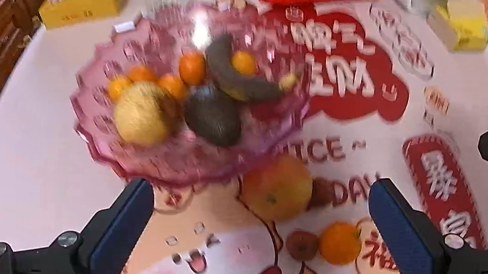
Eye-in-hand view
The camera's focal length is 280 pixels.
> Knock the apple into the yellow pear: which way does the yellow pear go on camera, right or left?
Left
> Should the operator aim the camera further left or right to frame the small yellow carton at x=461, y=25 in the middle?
Right
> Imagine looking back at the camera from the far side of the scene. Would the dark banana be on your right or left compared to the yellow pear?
Left
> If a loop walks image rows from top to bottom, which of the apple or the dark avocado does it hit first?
The dark avocado
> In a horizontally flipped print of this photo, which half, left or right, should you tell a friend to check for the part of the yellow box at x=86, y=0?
Right
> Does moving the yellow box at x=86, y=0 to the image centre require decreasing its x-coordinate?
No
